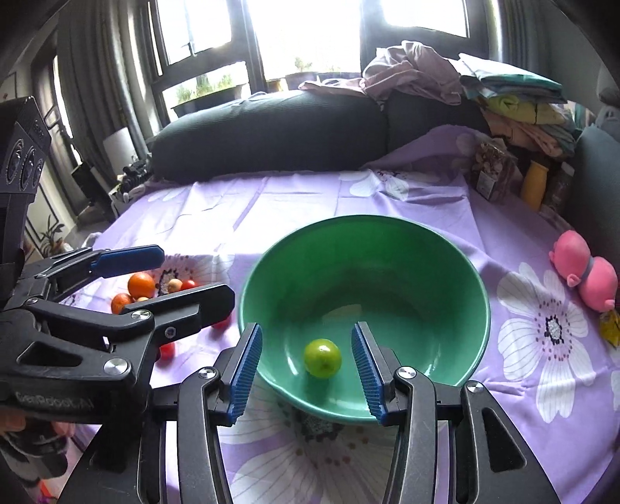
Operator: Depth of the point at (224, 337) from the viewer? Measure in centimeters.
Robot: 24.2
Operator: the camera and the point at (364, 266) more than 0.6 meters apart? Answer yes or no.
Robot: No.
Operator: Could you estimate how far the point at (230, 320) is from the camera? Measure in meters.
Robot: 0.255
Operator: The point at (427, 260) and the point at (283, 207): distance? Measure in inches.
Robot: 11.3
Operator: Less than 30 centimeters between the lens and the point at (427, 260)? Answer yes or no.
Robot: Yes.
